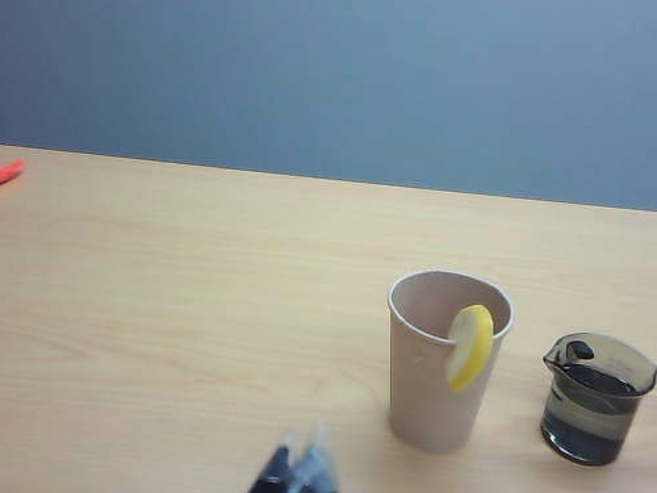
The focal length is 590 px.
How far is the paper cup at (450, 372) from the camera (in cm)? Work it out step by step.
Real span: about 10.8 cm
Edge pixels: (450, 272), (450, 450)
Span in pixels = 450 - 272 = 178 px
Depth = focal length * real span / span in pixels = 590 * 10.8 / 178 = 35.8 cm
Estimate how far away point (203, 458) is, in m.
0.35
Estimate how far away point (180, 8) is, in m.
0.69
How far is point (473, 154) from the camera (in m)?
0.72
